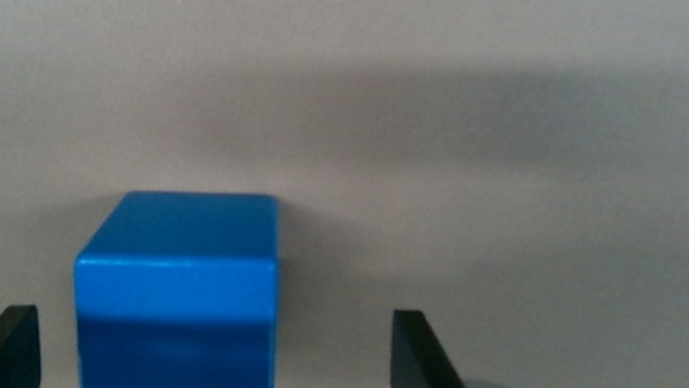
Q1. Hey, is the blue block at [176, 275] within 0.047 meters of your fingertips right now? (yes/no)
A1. yes

